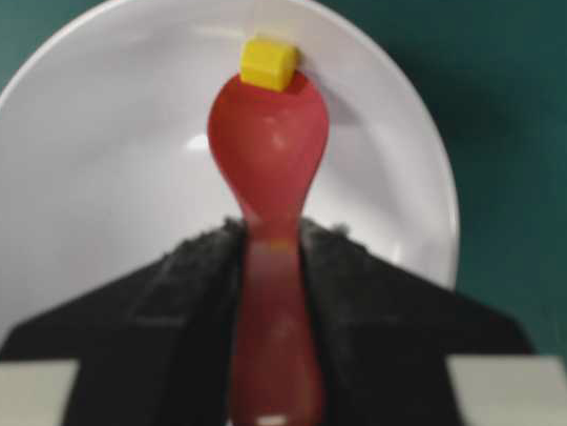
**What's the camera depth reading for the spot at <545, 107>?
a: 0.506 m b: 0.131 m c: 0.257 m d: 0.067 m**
c

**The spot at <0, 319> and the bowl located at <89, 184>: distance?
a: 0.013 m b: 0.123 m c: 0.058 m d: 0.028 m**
c

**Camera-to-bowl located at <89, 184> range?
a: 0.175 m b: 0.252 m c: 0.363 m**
b

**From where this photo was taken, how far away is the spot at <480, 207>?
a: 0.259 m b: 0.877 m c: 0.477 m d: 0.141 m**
a

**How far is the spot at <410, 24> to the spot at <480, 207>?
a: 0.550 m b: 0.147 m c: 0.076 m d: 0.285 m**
c

